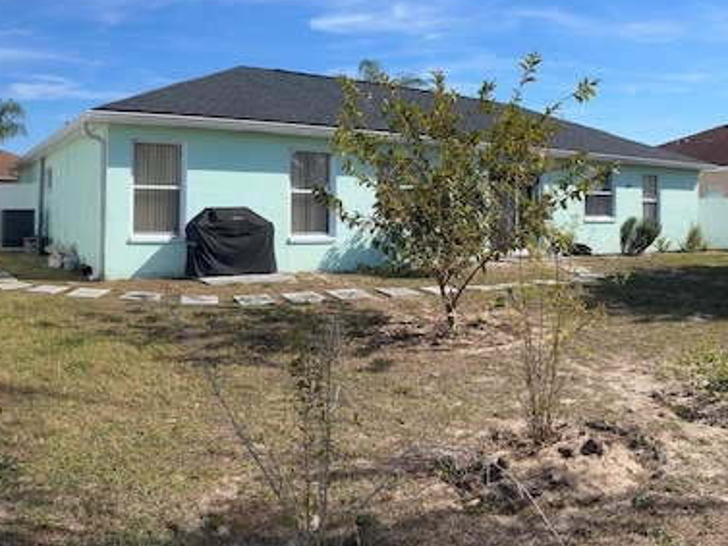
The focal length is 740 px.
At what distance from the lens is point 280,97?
15908 millimetres

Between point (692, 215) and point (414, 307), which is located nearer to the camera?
point (414, 307)

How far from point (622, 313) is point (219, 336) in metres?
5.77

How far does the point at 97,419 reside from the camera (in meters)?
5.27

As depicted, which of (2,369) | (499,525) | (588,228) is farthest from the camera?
(588,228)

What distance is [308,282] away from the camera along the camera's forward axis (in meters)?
13.2

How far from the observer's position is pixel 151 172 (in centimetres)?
1309

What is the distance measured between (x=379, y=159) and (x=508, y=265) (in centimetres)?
802

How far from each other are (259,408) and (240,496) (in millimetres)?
1613

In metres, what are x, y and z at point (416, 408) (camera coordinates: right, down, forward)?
(0.40, 1.06, 5.94)

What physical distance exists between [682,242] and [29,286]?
60.4 ft

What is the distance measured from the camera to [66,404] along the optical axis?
561 centimetres

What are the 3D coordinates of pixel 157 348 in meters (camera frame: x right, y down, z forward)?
(-2.20, 0.80, 7.76)

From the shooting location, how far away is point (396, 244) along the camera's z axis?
871cm

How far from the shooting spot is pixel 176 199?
43.8ft

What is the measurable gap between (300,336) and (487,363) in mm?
4542

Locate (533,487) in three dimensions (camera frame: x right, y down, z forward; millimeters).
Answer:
(952, 1211, 4365)

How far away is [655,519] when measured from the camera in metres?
4.00

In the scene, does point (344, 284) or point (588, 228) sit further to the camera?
point (588, 228)

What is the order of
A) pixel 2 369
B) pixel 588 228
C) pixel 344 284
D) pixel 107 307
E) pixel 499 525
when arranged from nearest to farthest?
pixel 499 525, pixel 2 369, pixel 107 307, pixel 344 284, pixel 588 228

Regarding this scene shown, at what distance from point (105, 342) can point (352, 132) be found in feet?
11.7

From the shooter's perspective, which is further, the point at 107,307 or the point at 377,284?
the point at 377,284

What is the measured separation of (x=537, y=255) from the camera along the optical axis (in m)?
5.60
